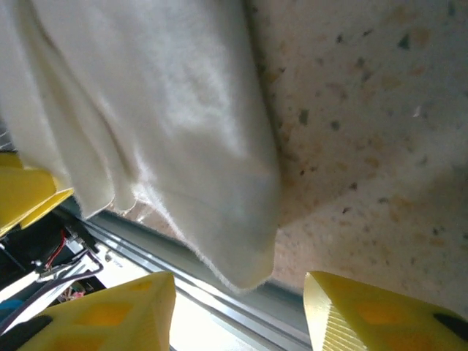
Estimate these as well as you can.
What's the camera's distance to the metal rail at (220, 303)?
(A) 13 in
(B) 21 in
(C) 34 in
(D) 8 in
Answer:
D
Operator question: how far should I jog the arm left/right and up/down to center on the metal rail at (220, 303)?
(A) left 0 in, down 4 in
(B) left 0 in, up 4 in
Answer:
A
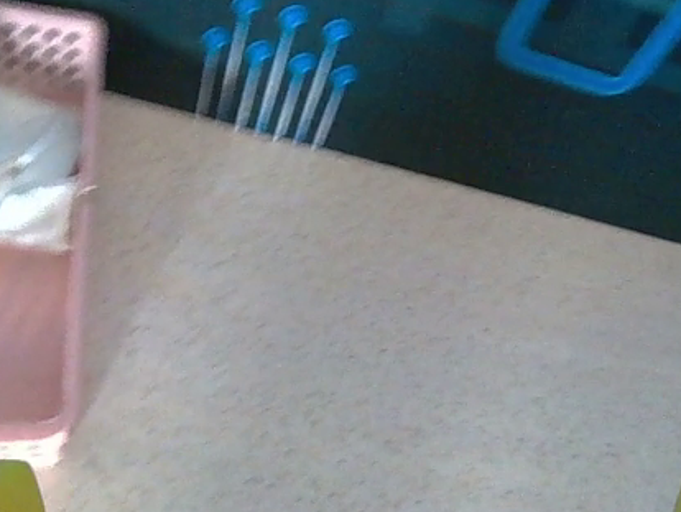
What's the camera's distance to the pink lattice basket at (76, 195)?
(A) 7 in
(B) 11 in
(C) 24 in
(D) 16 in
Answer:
D
